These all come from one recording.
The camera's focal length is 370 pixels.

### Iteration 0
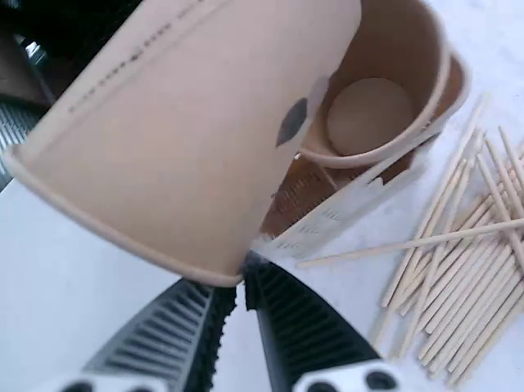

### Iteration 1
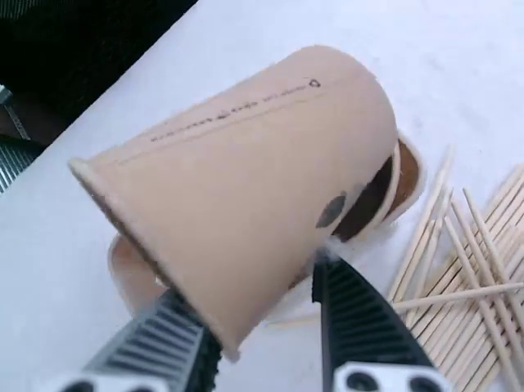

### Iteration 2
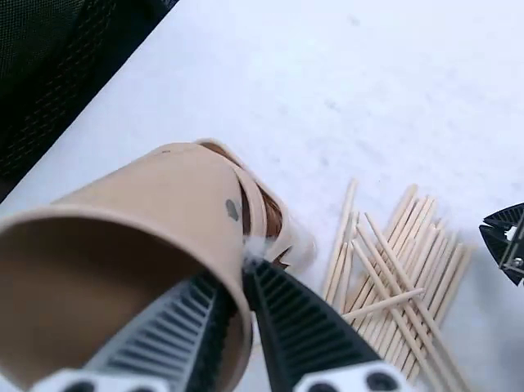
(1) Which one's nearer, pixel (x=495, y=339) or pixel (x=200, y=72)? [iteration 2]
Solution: pixel (x=495, y=339)
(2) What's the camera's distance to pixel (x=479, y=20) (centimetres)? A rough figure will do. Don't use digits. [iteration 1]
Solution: twenty-nine centimetres
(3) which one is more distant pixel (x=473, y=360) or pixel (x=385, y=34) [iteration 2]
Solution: pixel (x=385, y=34)
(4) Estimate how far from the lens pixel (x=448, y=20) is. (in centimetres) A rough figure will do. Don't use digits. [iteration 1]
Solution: twenty-nine centimetres
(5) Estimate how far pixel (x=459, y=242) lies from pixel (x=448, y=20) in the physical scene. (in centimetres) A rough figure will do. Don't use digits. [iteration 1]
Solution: seventeen centimetres
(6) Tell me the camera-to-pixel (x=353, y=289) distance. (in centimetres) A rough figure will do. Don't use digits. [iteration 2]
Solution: thirty centimetres
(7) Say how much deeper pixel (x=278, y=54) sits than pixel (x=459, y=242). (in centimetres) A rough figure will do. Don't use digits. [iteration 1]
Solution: six centimetres
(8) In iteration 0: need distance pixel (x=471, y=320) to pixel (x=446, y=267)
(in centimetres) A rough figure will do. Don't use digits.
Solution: four centimetres
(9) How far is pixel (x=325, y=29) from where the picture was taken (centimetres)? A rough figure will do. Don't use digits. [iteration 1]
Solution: thirty-one centimetres
